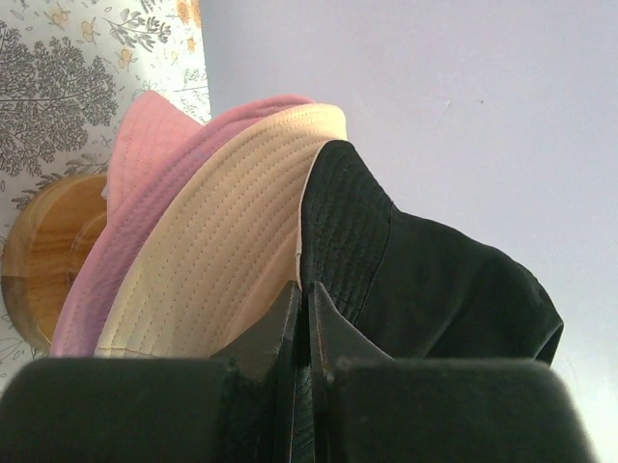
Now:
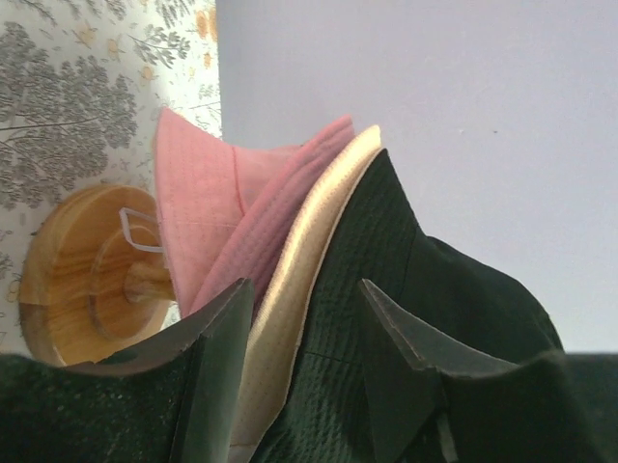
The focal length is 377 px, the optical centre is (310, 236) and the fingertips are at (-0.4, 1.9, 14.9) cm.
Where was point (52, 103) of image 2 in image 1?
[27, 80]
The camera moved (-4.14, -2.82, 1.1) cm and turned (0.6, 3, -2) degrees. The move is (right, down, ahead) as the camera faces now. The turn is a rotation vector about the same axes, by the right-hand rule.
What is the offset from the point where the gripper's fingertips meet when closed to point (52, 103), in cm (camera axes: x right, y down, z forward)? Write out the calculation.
Same point in image 1: (27, 80)
Lens distortion: small
Without the rotation = (27, 80) rotated by (-0.6, -3, 2) degrees = (2, 68)
Parallax in x = 2 − 52 = -50 px
Pixels from centre = 2 − 310 = -308 px
Depth = (focal length × move right − pixels from centre × move ahead) / parallax = (377 × (-4.14) − (-308) × 1.1) / (-50) = (-1560.78 − (-338.8)) / (-50) = -1221.98 / (-50) = 24.4 cm
Right of the camera ≈ -17.0 cm
Down from the camera ≈ -8.8 cm
From the fingertips = (right, down, depth) − fingertips = (-17.0, -8.8, 24.4) − (-0.4, 1.9, 14.9) = (-16.6, -10.7, 9.5) cm
Between the fingers? no
